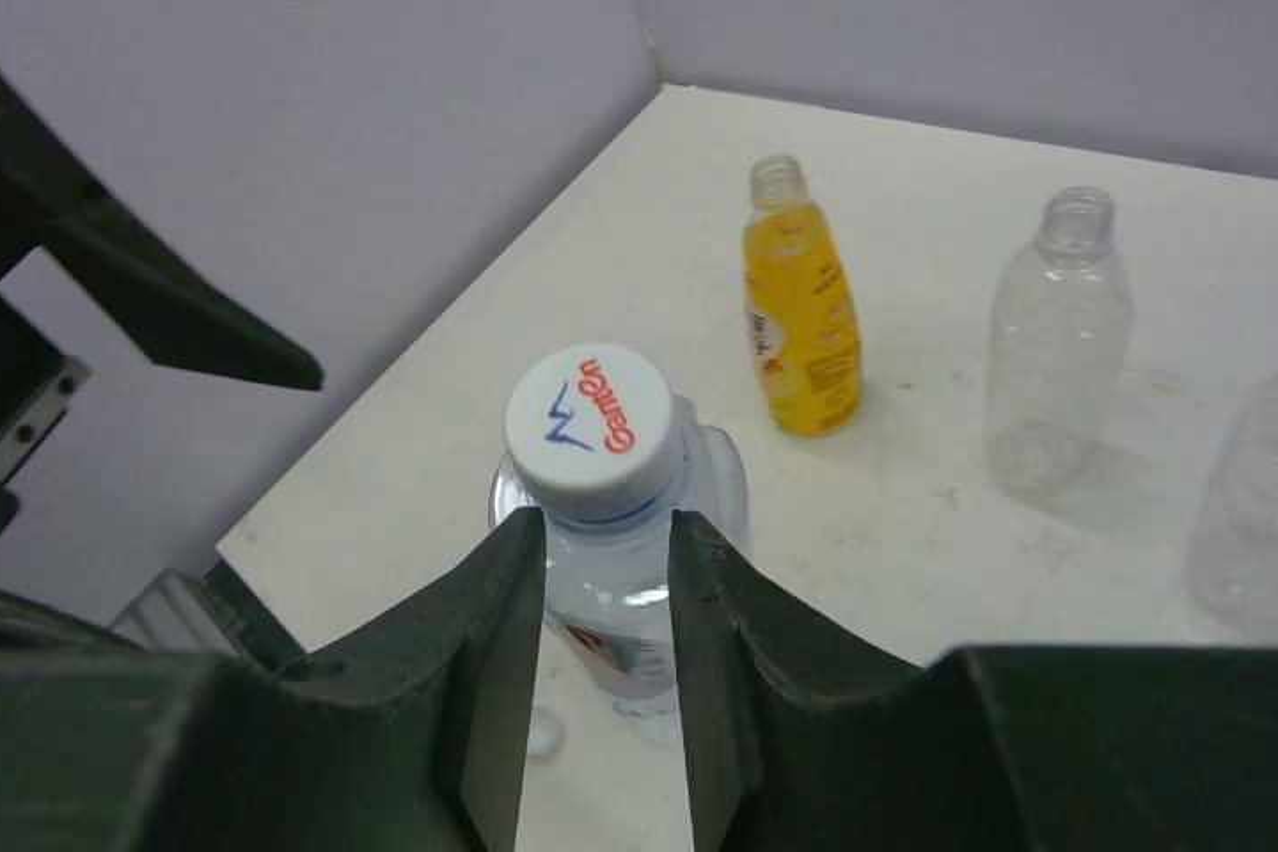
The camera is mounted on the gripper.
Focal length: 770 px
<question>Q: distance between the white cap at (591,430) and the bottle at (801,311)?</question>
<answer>Around 353 mm.</answer>
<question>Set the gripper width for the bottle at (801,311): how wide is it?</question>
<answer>Around 61 mm.</answer>
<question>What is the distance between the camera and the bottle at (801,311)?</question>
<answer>Around 465 mm.</answer>
